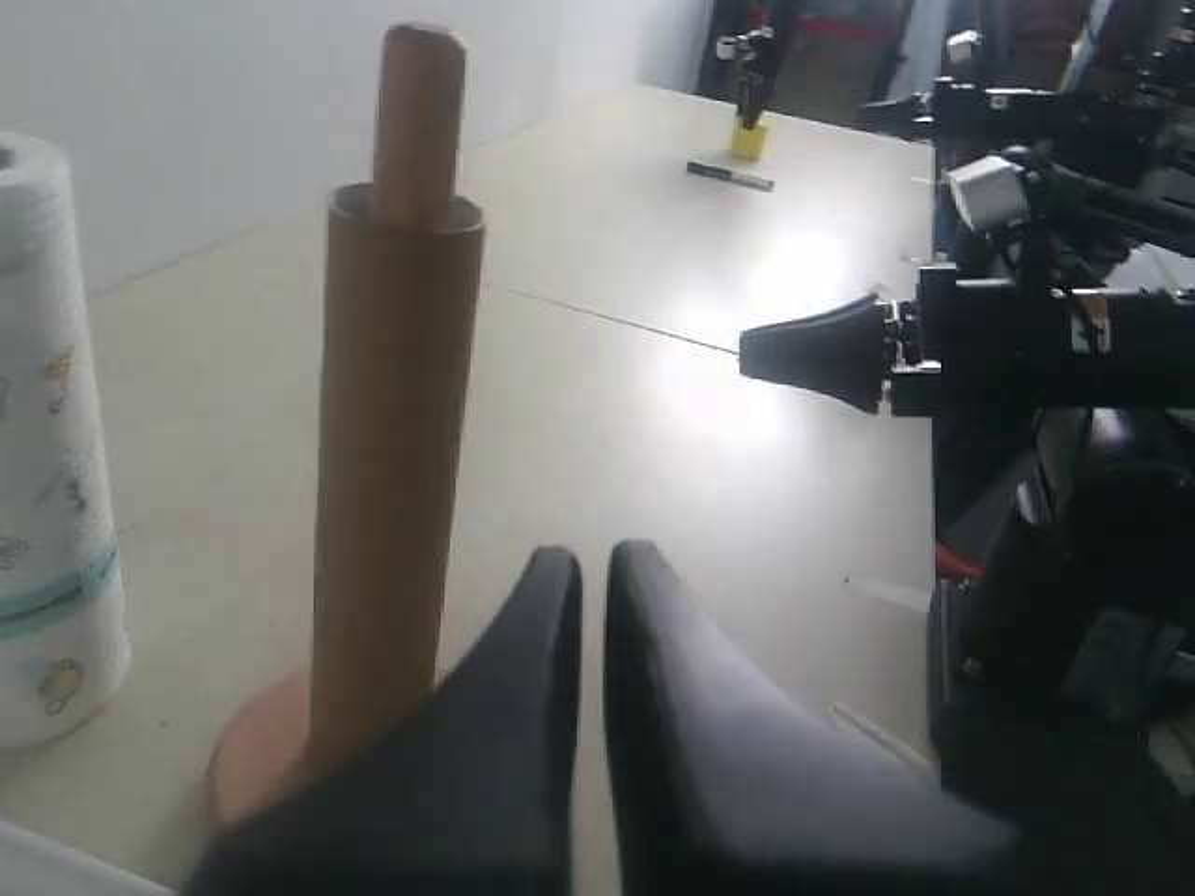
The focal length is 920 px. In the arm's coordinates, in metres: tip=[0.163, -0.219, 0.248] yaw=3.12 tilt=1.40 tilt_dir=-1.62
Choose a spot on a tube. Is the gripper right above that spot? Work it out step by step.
Tube: pixel (389, 469)
Spot straight below the gripper: below the picture
Offset right in the picture: about -0.056 m
Offset up in the picture: about 0.163 m
Picture right, in the arm's axes = (cos(yaw), sin(yaw)) = (cos(3.12), sin(3.12)) = (-1.000, 0.022)
Picture up, in the arm's axes = (-sin(yaw), cos(yaw)) = (-0.022, -1.000)
Move = offset right * picture right + offset up * picture up = -0.056 * (-1.000, 0.022) + 0.163 * (-0.022, -1.000) = (0.052, -0.164) m
New position = tip + move = (0.163, -0.219) + (0.052, -0.164) = (0.215, -0.383) m
Length of the move = sqrt(0.052^2 + (-0.164)^2) = 0.172 m
Lined up (within 0.02 m)? 0.172 >= 0.02, so no
